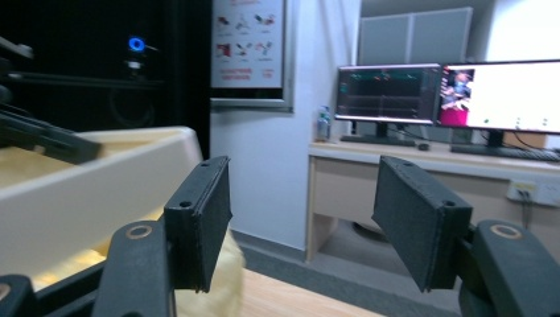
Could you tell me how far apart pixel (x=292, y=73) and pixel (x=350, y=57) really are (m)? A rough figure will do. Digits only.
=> 0.7
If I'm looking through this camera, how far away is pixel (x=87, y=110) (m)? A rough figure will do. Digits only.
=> 1.3
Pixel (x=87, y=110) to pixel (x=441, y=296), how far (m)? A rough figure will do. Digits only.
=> 1.9
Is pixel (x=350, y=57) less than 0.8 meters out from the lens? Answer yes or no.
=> no
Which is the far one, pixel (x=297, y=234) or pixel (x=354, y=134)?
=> pixel (x=354, y=134)
